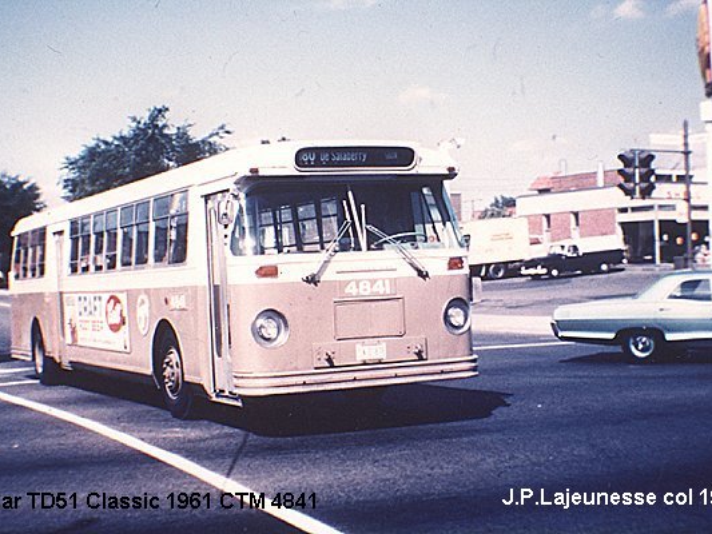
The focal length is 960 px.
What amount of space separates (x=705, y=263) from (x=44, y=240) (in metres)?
48.4

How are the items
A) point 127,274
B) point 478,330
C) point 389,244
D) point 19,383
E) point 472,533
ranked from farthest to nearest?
point 478,330 > point 19,383 > point 127,274 > point 389,244 > point 472,533

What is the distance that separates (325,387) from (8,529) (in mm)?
3745

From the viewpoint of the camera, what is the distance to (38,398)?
15.0 m

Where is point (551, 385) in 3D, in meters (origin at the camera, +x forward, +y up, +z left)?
(13.88, -1.70, -2.81)

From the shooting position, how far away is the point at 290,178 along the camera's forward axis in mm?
9807

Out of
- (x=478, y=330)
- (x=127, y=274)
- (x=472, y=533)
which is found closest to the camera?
(x=472, y=533)

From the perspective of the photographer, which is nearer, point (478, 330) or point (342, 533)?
point (342, 533)

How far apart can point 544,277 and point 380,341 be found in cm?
4815

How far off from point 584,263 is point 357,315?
154ft

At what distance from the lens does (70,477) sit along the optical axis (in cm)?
832

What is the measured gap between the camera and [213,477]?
8060mm

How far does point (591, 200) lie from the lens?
75419 mm

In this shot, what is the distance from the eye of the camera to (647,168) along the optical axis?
24.0m

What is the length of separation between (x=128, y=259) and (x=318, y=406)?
330 cm

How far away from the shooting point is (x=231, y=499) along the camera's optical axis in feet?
23.7

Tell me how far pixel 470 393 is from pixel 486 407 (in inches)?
61.8

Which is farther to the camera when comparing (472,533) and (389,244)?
(389,244)

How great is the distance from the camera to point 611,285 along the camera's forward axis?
148 feet

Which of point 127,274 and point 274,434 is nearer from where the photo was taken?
point 274,434

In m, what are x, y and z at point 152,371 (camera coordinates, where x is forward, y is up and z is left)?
(12.42, -1.36, 2.63)

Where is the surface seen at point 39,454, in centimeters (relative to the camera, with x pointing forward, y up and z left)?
(954, -187, 315)

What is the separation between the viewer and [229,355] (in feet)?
33.1
